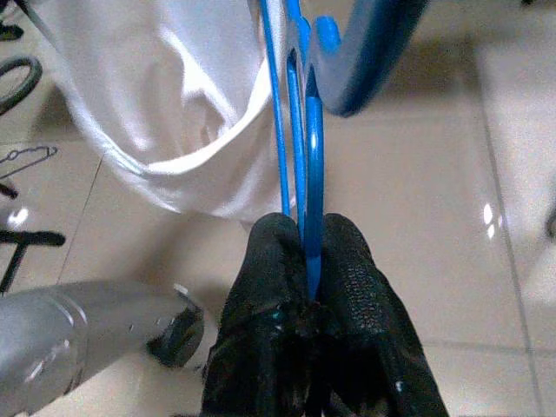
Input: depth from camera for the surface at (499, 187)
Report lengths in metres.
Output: 0.796m
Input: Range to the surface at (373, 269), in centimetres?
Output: 7.0cm
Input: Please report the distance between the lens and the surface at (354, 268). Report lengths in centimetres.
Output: 6.8cm
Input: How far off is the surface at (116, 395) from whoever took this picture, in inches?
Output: 31.4in
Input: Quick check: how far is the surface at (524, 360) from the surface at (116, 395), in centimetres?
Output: 84.6cm
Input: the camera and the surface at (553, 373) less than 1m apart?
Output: yes
